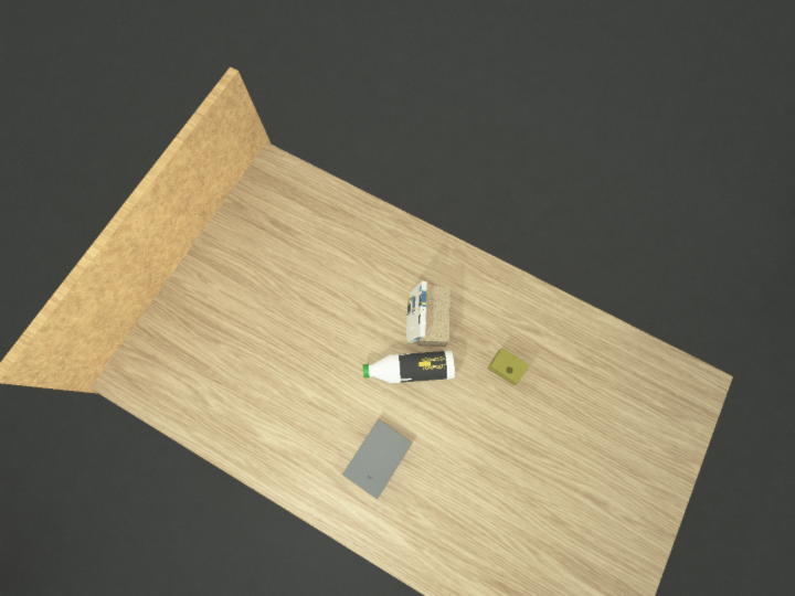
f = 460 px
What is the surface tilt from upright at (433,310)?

90 degrees

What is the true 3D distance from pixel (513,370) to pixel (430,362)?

183 mm

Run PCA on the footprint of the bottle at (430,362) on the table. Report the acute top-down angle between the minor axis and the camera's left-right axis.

86 degrees

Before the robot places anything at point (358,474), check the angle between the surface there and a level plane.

0 degrees

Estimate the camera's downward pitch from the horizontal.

75 degrees

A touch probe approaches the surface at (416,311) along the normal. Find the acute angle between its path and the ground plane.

16 degrees

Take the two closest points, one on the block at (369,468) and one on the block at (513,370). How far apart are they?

231 mm

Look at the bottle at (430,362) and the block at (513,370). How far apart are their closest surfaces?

81 mm

